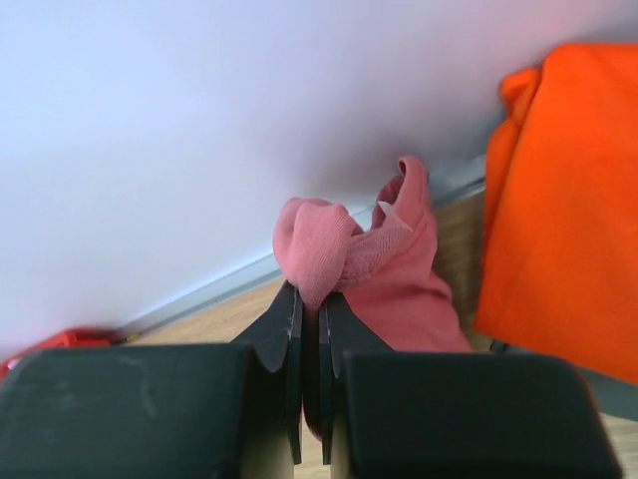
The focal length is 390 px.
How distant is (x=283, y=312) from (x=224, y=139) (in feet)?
0.59

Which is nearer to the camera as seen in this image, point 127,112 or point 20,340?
point 127,112

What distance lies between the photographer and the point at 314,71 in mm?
216

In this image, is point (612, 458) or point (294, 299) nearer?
point (612, 458)

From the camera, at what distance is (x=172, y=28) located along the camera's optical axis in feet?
0.56

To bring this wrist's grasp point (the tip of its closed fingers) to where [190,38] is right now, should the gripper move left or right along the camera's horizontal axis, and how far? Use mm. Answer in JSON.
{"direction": "left", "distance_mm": 57}

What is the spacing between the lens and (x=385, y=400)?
0.04 meters

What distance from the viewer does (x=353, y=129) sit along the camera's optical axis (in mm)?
276

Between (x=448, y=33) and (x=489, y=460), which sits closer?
(x=489, y=460)

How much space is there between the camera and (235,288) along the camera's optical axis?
0.52m

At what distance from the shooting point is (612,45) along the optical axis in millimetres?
231

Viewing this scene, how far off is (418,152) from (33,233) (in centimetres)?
32.0

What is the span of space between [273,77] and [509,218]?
6.98 inches

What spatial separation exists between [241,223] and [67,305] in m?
0.30

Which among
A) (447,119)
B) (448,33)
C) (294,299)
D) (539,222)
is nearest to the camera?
(294,299)

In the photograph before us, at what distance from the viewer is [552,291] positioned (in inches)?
9.49

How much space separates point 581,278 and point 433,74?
153 millimetres

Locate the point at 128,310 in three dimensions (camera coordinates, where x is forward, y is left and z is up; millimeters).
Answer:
(588, 291, -109)

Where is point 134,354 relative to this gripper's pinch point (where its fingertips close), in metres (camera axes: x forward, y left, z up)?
(-0.115, 0.014, 0.008)

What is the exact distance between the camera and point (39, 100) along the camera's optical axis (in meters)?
0.19

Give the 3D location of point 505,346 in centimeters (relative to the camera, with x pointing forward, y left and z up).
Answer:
(27.8, -13.3, -7.7)

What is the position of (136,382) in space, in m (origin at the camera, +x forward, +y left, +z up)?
(0.033, 0.015, -0.012)

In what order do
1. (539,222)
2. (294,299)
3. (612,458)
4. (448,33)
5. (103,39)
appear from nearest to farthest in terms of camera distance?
1. (612,458)
2. (294,299)
3. (103,39)
4. (448,33)
5. (539,222)

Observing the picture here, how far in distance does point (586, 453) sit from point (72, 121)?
250mm

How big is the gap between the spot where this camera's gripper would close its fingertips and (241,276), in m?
0.38

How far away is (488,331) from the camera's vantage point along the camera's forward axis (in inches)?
10.63

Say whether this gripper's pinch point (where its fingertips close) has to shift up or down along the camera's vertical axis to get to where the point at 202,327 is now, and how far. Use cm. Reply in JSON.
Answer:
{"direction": "down", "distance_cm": 10.7}
